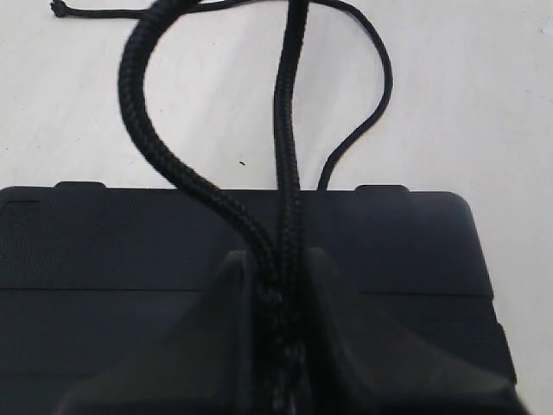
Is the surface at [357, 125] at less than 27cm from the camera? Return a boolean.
false
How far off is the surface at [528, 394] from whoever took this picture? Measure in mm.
243mm, roughly.
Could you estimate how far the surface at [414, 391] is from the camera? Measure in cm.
Its depth is about 5.3cm.
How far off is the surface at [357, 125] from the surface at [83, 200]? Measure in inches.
Just about 8.6in.
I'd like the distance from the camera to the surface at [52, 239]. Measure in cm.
Roughly 22.3cm from the viewpoint.
